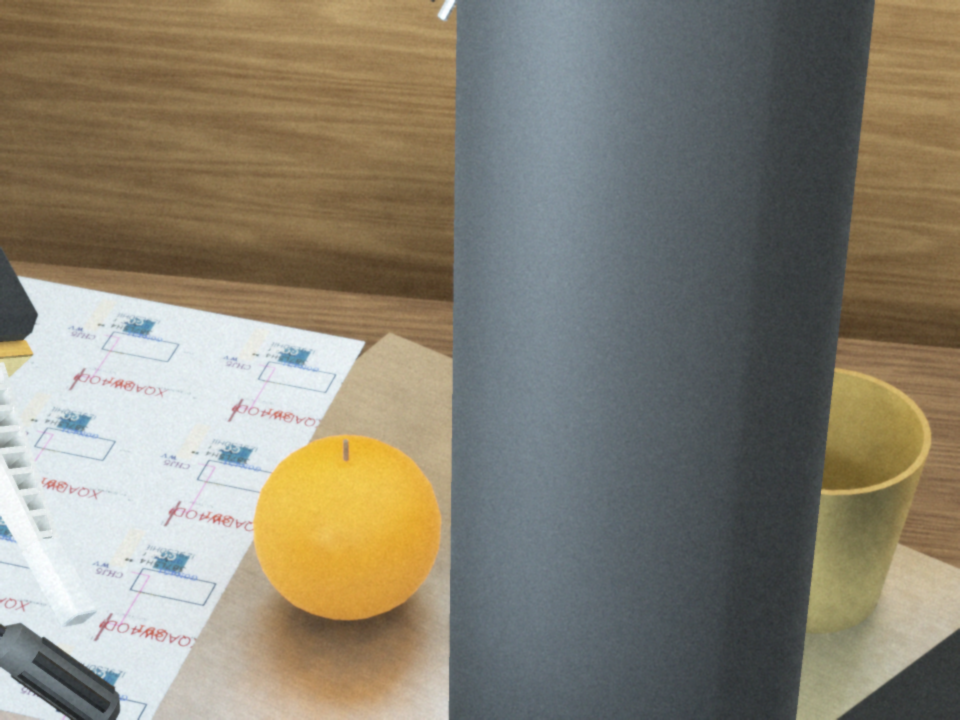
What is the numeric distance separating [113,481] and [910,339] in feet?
1.68

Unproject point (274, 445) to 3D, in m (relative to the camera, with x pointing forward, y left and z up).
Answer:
(1.383, 0.097, -0.040)

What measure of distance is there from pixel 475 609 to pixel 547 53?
0.488ft

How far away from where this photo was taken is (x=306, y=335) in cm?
145.5

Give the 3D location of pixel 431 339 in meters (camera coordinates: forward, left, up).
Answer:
(1.458, 0.024, 0.010)

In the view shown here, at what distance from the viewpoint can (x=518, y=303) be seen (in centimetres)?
57.8

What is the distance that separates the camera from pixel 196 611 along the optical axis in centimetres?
128.7

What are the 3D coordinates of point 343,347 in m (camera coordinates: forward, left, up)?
(1.447, 0.067, 0.006)

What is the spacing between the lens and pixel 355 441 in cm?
126.8

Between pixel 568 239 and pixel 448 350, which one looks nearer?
pixel 568 239

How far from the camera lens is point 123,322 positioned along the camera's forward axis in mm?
1461

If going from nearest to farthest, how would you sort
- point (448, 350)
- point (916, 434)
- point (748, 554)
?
point (748, 554), point (916, 434), point (448, 350)

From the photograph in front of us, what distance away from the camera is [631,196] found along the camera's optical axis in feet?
1.81

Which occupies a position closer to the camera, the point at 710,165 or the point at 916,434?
the point at 710,165

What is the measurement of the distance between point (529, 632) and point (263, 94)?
1024 mm

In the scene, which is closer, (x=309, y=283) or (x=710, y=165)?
(x=710, y=165)

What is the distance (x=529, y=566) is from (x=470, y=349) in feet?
0.16

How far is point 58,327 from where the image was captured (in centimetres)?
145.7

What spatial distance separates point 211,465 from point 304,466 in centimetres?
12.6

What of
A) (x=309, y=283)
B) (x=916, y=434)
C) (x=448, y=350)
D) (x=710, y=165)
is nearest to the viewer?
(x=710, y=165)

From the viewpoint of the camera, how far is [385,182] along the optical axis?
1.64 meters

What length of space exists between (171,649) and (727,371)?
723 millimetres

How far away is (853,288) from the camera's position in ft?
5.38
